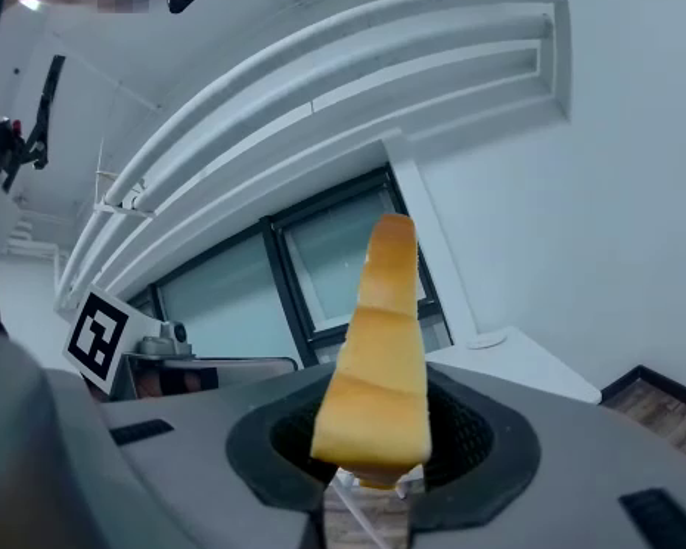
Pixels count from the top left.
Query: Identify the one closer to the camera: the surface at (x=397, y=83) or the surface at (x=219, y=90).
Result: The surface at (x=219, y=90).
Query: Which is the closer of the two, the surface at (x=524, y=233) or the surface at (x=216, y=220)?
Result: The surface at (x=524, y=233).
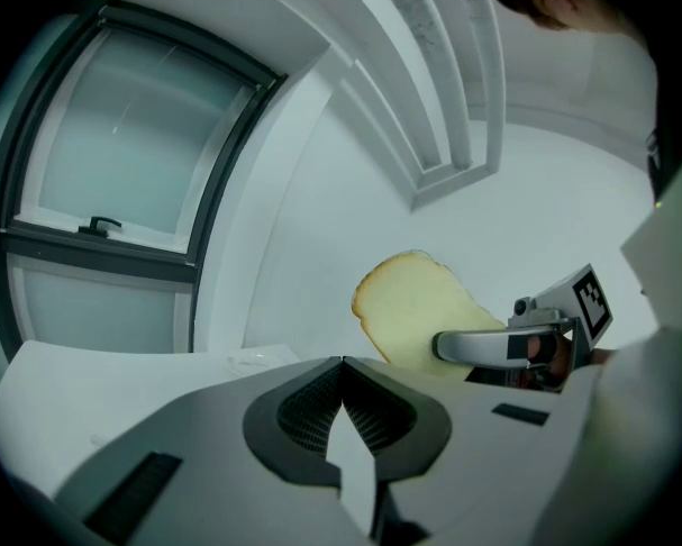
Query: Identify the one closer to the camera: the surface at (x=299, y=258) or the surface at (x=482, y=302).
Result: The surface at (x=299, y=258).
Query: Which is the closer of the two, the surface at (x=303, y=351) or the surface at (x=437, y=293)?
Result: The surface at (x=437, y=293).
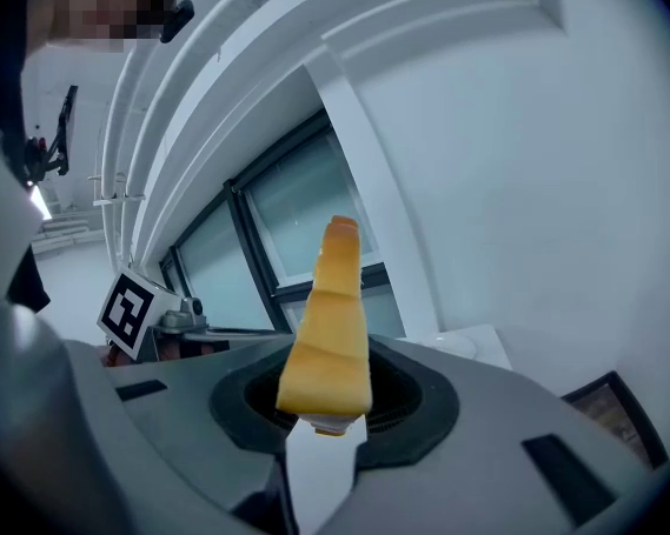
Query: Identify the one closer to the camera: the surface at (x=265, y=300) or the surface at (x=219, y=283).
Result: The surface at (x=265, y=300).
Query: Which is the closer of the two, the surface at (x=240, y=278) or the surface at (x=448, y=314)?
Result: The surface at (x=448, y=314).
